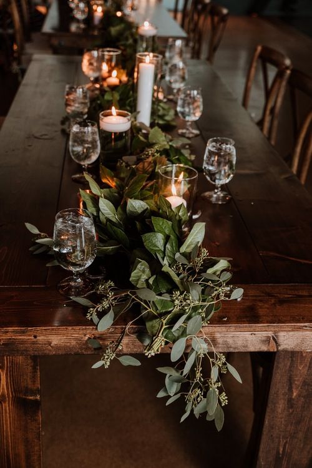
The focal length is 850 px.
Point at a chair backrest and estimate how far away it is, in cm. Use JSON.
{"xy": [269, 89], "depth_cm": 326.4}
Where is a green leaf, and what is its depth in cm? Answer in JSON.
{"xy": [193, 238], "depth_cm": 168.4}
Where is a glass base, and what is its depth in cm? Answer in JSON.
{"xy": [74, 286], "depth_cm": 174.3}
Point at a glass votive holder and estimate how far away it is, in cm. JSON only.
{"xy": [146, 83], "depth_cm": 245.4}
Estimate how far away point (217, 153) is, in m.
2.095
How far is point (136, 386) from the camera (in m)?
2.503
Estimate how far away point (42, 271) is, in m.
1.800
